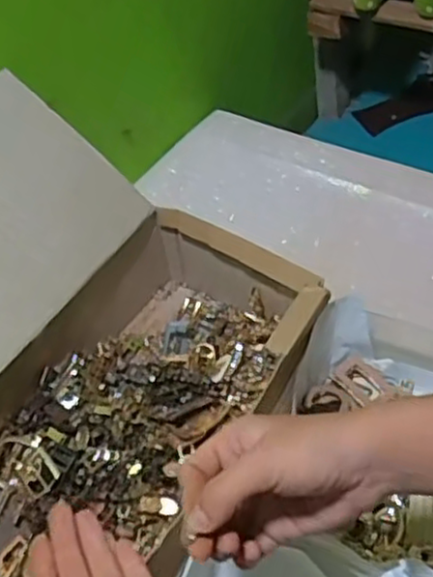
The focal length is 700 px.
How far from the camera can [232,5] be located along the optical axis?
100.5cm

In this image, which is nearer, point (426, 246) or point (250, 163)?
point (426, 246)

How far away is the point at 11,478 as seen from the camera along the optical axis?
587 millimetres

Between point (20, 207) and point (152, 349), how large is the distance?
183 millimetres

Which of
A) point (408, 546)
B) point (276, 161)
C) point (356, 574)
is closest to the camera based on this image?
point (356, 574)

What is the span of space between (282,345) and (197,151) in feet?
1.296

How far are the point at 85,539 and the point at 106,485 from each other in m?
0.173

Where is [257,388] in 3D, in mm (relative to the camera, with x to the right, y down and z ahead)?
(36, 84, 612)

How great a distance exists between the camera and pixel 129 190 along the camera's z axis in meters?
0.668

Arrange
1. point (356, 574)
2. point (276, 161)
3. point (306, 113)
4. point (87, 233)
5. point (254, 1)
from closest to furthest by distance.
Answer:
1. point (356, 574)
2. point (87, 233)
3. point (276, 161)
4. point (254, 1)
5. point (306, 113)

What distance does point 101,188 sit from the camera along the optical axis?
0.660 metres

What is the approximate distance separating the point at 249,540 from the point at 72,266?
0.327m

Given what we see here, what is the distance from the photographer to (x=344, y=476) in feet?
1.194

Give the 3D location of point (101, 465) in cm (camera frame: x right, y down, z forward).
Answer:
(-9.0, 13.8, 58.3)

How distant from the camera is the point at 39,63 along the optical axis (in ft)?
2.341

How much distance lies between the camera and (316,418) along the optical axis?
1.254ft

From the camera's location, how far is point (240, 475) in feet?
1.187

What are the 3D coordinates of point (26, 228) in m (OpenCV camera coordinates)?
(-0.167, -0.054, 0.630)

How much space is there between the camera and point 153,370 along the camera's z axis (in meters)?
0.645

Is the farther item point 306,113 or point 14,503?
point 306,113

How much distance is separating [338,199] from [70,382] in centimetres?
35.4

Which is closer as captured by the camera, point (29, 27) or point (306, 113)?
point (29, 27)

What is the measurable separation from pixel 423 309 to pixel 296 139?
29.0 centimetres
